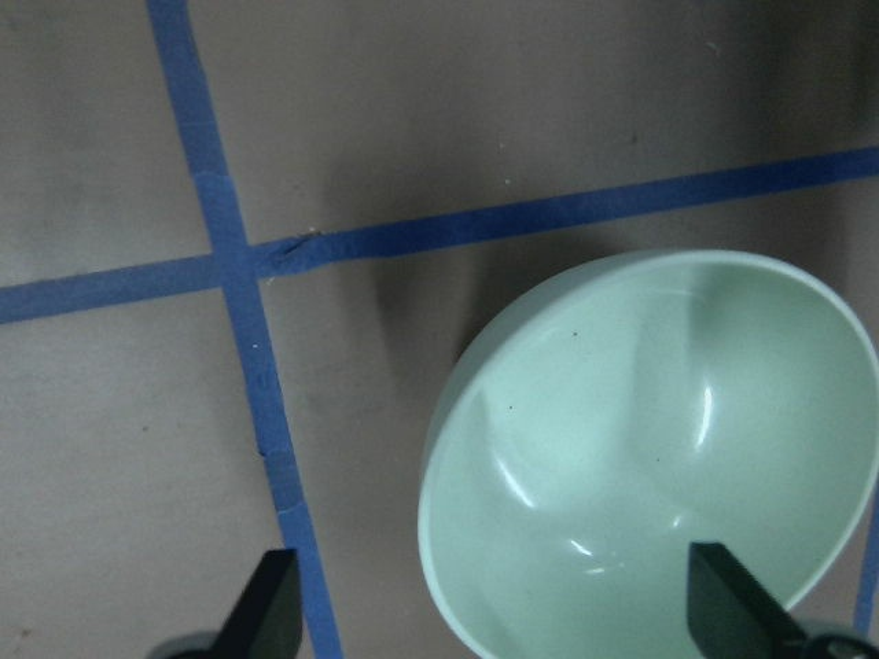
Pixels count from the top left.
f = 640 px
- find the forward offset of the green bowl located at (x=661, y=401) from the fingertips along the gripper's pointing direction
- 2.6 inches
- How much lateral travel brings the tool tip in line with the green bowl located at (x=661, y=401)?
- right by 2.5 inches
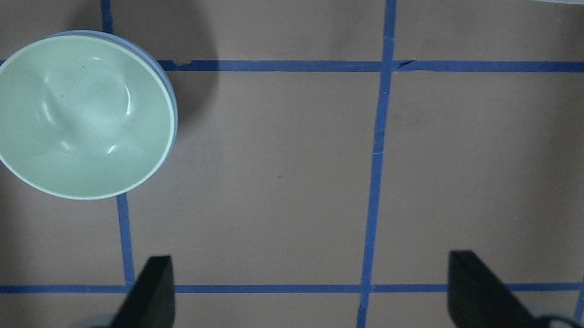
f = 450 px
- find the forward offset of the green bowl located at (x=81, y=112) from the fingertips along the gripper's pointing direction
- 9.6 inches
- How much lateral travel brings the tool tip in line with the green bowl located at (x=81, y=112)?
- left by 7.2 inches
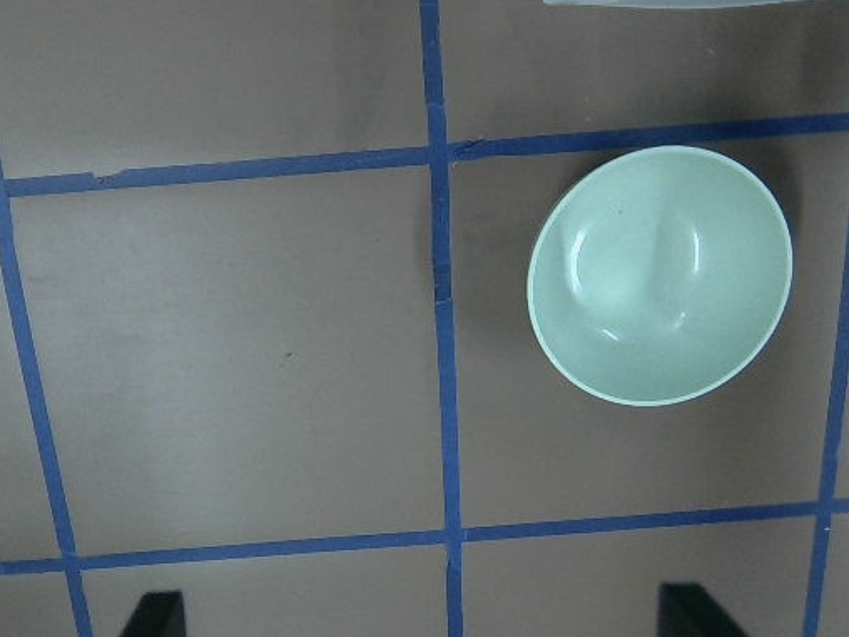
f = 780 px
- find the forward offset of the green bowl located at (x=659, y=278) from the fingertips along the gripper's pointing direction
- 11.6 inches
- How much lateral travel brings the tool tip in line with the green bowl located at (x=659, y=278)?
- right by 6.3 inches
